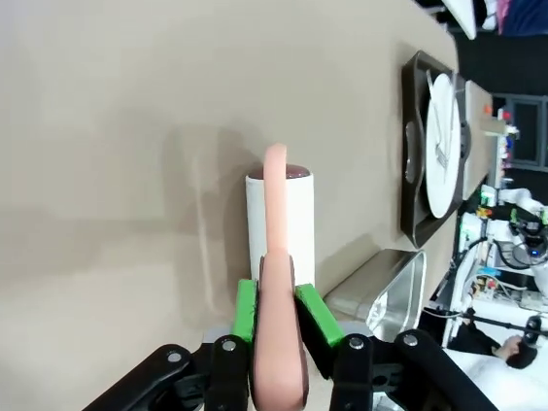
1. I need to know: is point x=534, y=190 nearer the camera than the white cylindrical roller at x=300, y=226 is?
no
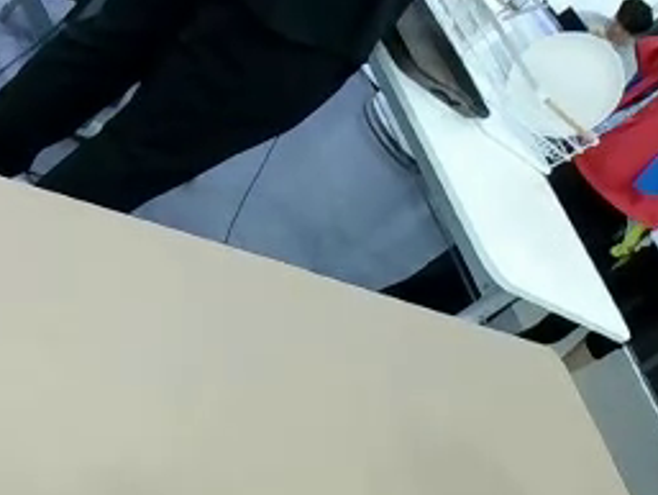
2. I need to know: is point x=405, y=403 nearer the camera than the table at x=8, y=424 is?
no
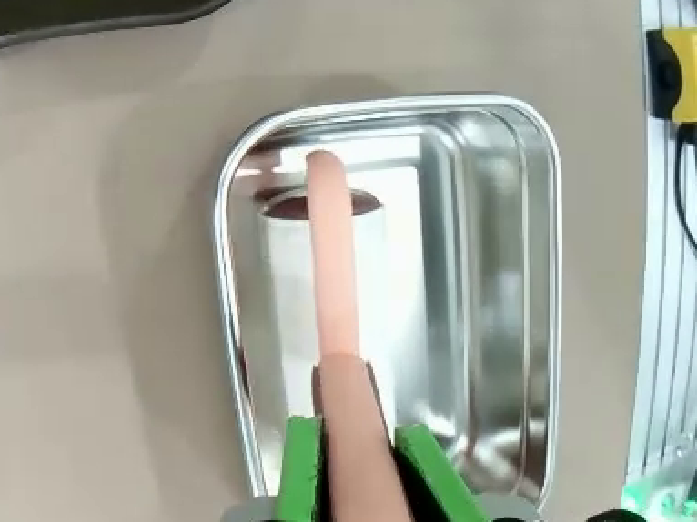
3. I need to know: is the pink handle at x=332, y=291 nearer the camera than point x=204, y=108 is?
yes
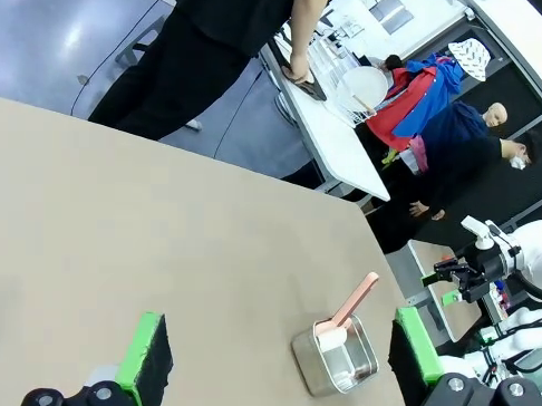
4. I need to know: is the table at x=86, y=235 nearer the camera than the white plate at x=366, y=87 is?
yes
